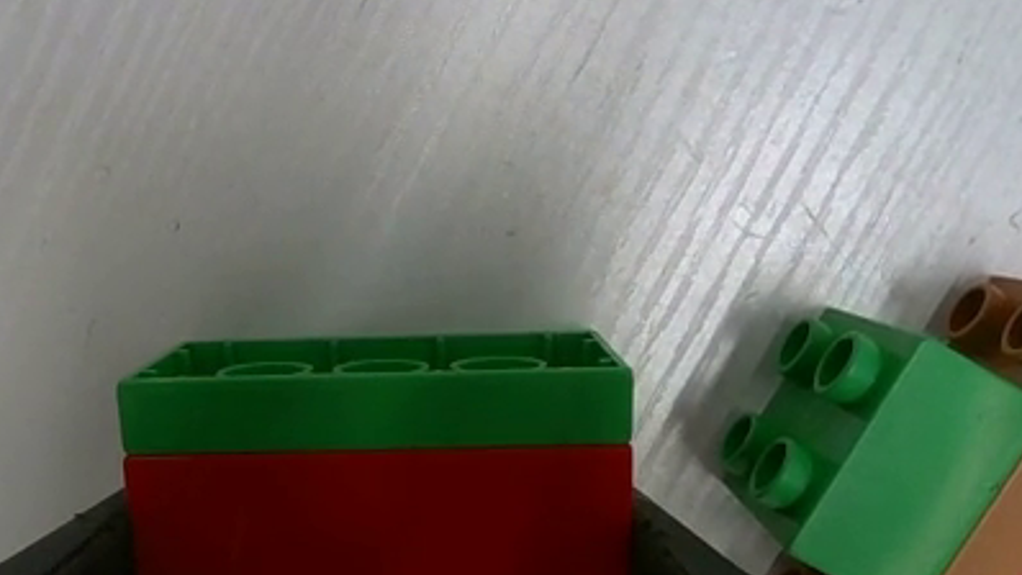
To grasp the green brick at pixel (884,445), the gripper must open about 3.1cm.
